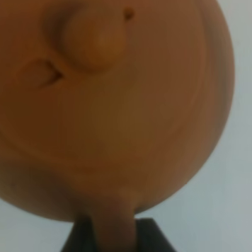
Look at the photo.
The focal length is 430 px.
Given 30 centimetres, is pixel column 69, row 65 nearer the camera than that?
yes
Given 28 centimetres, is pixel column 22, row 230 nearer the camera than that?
no
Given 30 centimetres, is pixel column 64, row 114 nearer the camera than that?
yes
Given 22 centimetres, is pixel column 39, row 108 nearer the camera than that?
yes
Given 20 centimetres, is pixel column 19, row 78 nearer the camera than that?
yes
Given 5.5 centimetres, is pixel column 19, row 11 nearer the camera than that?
no
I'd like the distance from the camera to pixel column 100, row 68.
Roughly 12 centimetres.
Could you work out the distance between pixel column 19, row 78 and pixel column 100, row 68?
The distance is about 2 centimetres.
